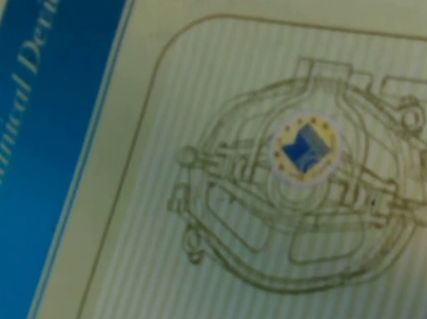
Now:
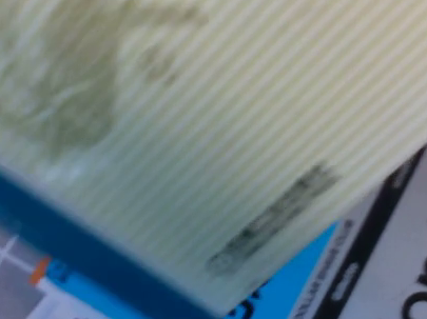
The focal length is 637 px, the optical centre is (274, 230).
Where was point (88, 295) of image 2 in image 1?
out of view
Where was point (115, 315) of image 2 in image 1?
out of view
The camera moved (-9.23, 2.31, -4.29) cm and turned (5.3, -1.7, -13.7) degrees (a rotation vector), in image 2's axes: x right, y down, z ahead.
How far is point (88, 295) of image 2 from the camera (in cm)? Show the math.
In image 1: out of view, so can't triangulate
Estimated depth ≈ 27.4 cm
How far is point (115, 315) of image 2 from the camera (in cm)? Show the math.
In image 1: out of view, so can't triangulate
Estimated depth ≈ 27.1 cm
